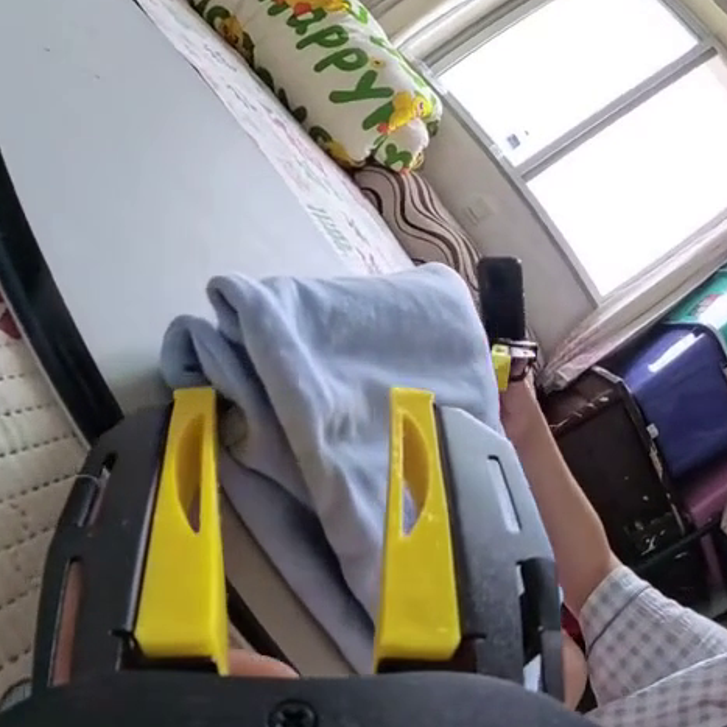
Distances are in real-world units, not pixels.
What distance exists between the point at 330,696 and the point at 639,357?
1790 millimetres

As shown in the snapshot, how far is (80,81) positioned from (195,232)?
0.173 m

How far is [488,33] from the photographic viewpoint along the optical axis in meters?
2.002

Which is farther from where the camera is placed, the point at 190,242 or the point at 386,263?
the point at 386,263

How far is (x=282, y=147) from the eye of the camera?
0.805m

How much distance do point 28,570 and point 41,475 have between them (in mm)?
34

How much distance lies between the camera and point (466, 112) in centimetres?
199.4

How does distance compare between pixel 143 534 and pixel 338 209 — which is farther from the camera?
pixel 338 209

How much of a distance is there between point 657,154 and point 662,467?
64.01 inches

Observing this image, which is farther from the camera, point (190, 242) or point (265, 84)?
point (265, 84)

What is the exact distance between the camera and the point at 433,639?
6.1 cm

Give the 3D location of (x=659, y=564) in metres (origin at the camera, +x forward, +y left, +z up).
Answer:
(1.155, -0.980, -0.628)

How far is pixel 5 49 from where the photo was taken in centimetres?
19.4

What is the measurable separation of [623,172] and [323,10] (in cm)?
161.6

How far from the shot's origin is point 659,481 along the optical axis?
1219 millimetres

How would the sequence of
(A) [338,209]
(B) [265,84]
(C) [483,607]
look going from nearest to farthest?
(C) [483,607]
(A) [338,209]
(B) [265,84]

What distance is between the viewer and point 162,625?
0.189 feet

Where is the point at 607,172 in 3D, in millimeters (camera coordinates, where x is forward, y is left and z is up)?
(1948, -1274, 969)

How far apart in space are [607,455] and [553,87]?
74.45 inches

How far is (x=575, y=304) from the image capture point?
1.901 m

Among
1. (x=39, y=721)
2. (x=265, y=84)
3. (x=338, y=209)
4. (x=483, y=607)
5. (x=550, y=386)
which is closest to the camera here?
(x=39, y=721)

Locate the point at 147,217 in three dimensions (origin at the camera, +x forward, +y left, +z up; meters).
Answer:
(0.233, 0.128, 0.090)

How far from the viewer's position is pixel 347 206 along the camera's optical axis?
3.345 feet
